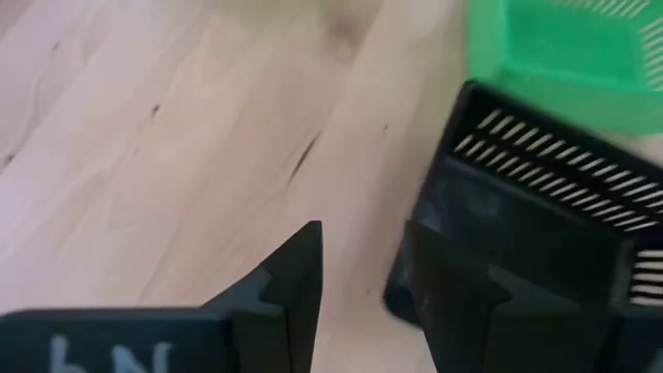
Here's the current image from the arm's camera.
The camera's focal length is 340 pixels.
The correct sideways move for the gripper to avoid the green basket at (567, 52) is to the left.
Vertical direction in the photo, the green basket at (567, 52) to the black basket at (542, 200): down.
The sideways direction that takes the gripper away from the black basket at (542, 200) is left.
